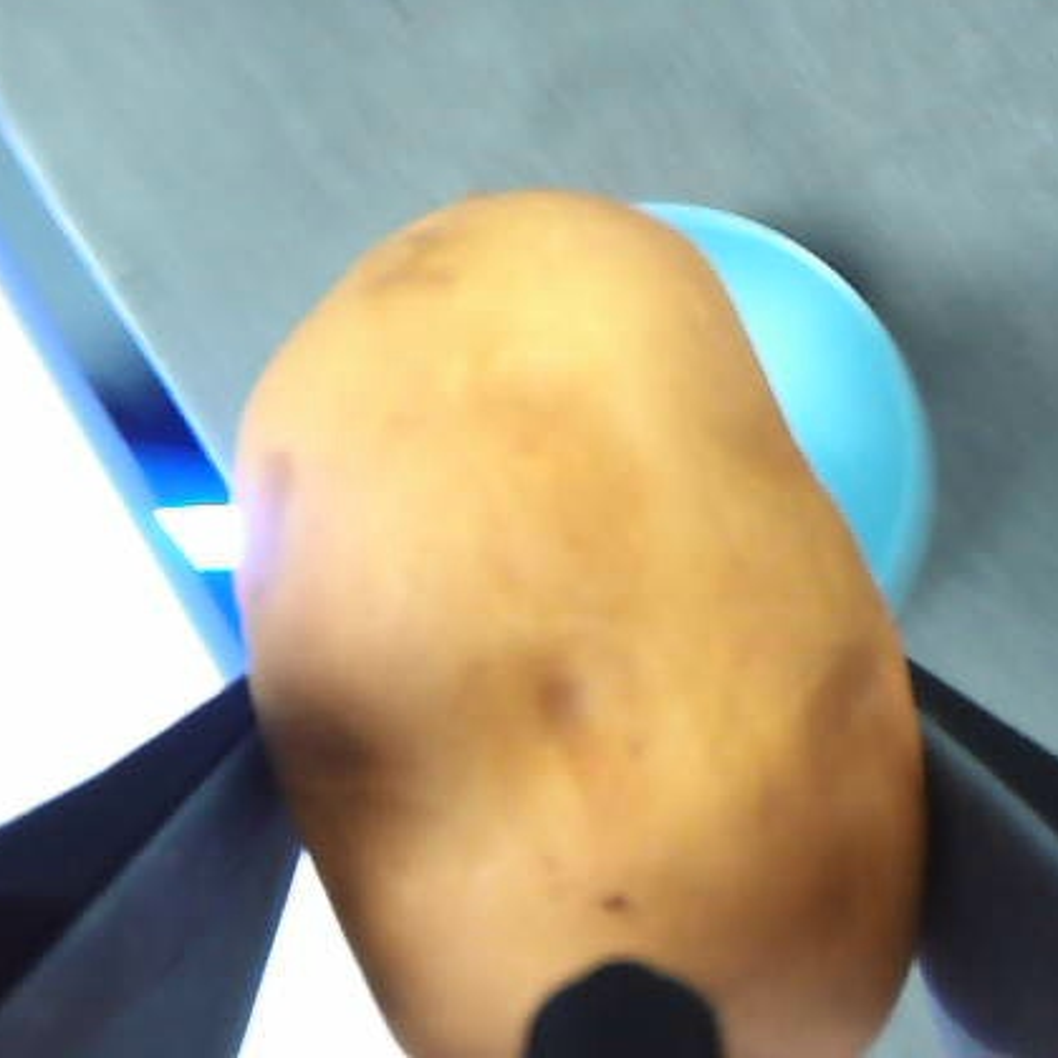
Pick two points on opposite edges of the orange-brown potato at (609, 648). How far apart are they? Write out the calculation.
True size ≈ 5.3 cm
Opposite edges: (289, 793), (853, 539)
Size in pixels = √((853 − 289)² + (793 − 539)²) = 619 px
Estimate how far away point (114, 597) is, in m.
0.33
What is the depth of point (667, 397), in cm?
9.3
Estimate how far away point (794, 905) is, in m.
0.09
